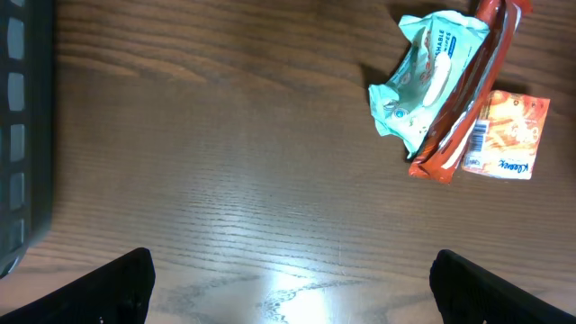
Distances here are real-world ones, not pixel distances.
the point at (24, 148) to the point at (406, 298) straight line	0.374 m
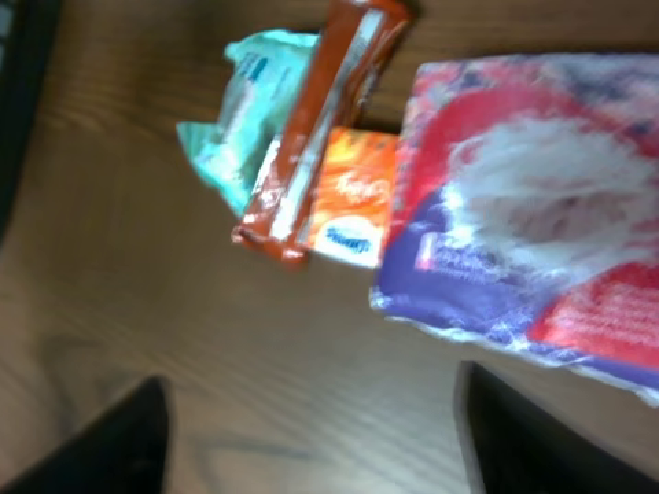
the point at (460, 76) to the point at (135, 39) straight line	0.324 m
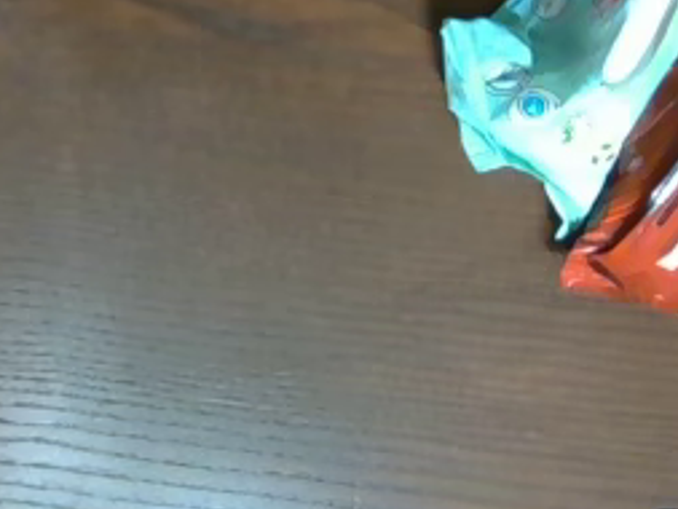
the point at (657, 438) to the point at (395, 379) straight line	0.093 m
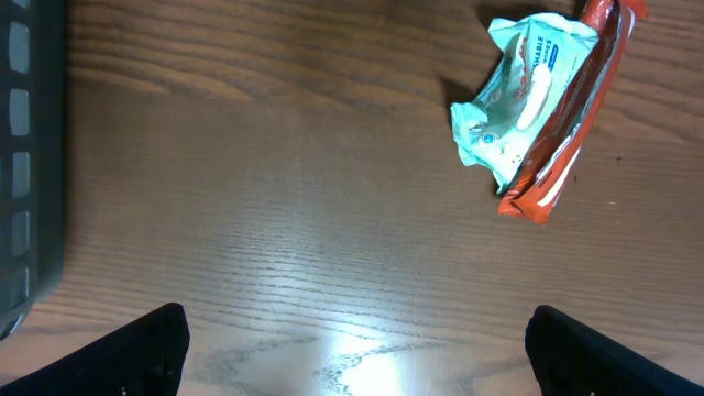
the point at (586, 201) to the point at (679, 329) straight line	0.144 m
